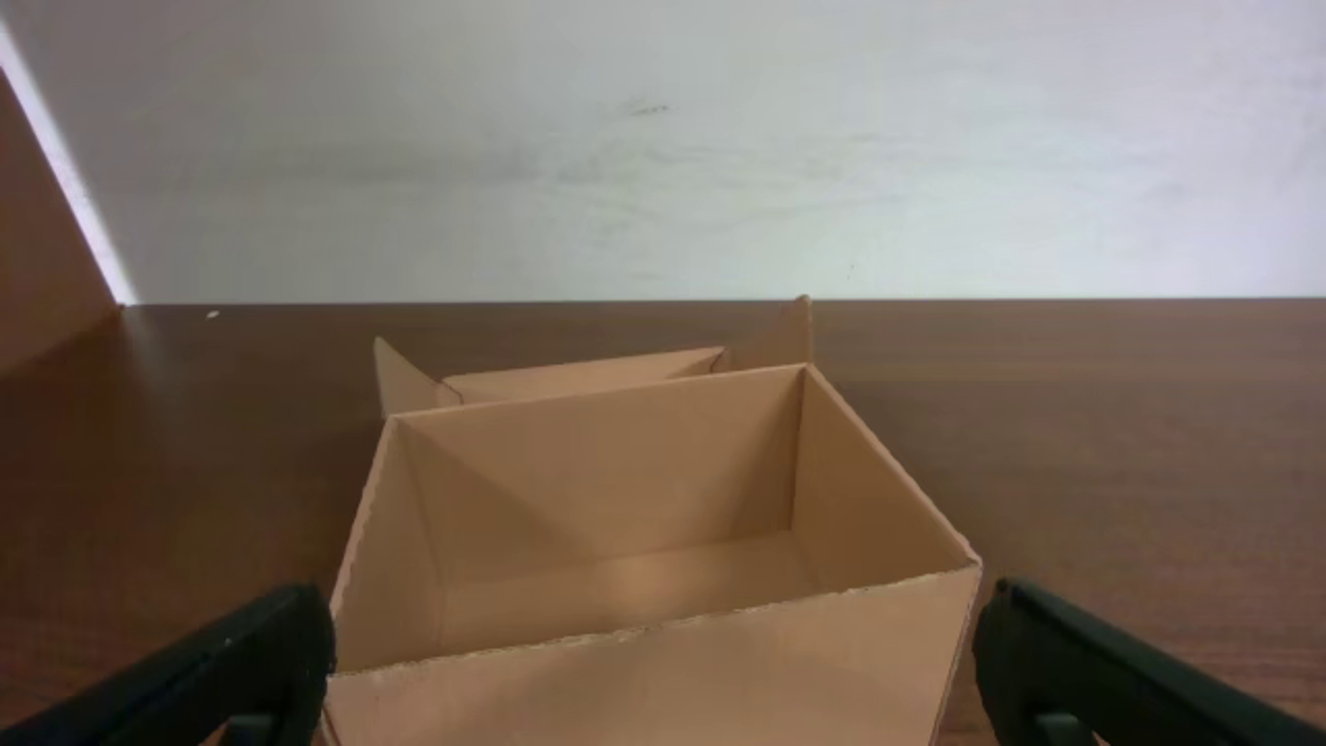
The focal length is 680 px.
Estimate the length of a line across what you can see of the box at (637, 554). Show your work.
Actual size ~ 19.4 cm
Endpoints: (347, 554), (972, 554)
Size in the image = 972 - 347 = 625 px
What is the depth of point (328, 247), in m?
0.644
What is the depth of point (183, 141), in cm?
60.6
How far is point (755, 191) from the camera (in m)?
0.592
